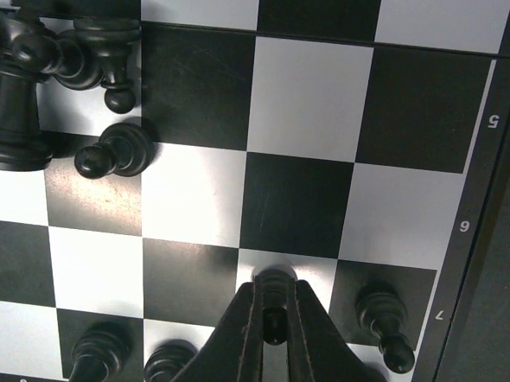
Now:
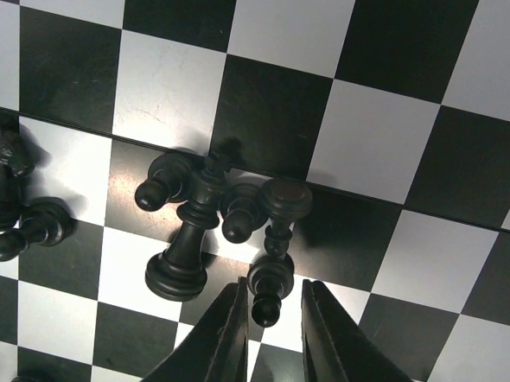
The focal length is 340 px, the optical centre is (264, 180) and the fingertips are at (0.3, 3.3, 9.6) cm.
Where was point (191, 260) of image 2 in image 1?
[17, 121]
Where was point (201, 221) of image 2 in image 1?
[15, 69]
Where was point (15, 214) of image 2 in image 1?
out of view
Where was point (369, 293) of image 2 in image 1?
[245, 152]
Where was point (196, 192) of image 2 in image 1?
[6, 38]
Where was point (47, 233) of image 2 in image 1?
out of view
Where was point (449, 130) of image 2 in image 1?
out of view
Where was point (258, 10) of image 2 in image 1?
out of view
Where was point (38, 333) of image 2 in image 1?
out of view
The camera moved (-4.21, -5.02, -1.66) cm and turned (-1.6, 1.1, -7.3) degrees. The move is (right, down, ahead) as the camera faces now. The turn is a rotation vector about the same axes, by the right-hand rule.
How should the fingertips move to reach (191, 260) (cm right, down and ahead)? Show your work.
Match in image 1: (17, 121)
Lens distortion: small
Corrected for the turn = (17, 121) rotated by (1.6, -1.1, 7.3) degrees = (16, 78)
Disparity in y = 78 - 260 = -182 px
Pixels from centre = 78 - 180 = -102 px
Depth = (focal length · move down - pixels from centre · move ahead) / disparity = (340 · (-5.02) - (-102) · (-1.66)) / (-182) = (-1706.8 - 169.32) / (-182) = -1876.12 / (-182) = 10.3 cm
Right of the camera = (x - centre x) · depth / focal length = (191 - 264) · 10.3 / 340 = -2.2 cm
Down from the camera = (y - centre y) · depth / focal length = (260 - 180) · 10.3 / 340 = 2.4 cm
From the fingertips = (right, down, depth) - fingertips = (-2.2, 2.4, 10.3) - (0.3, 3.3, 9.6) = (-2.5, -0.9, 0.7) cm
Between the fingers? maybe
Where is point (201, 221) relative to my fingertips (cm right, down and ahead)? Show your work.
Match in image 1: (15, 69)
Lens distortion: small
Corrected for the turn = (15, 69) rotated by (1.6, -1.1, 7.3) degrees = (19, 25)
Disparity in y = 25 - 221 = -196 px
Pixels from centre = 25 - 180 = -155 px
Depth = (focal length · move down - pixels from centre · move ahead) / disparity = (340 · (-5.02) - (-155) · (-1.66)) / (-196) = (-1706.8 - 257.3) / (-196) = -1964.1 / (-196) = 10.0 cm
Right of the camera = (x - centre x) · depth / focal length = (201 - 264) · 10.0 / 340 = -1.9 cm
Down from the camera = (y - centre y) · depth / focal length = (221 - 180) · 10.0 / 340 = 1.2 cm
From the fingertips = (right, down, depth) - fingertips = (-1.9, 1.2, 10.0) - (0.3, 3.3, 9.6) = (-2.2, -2.1, 0.4) cm
Between the fingers? maybe
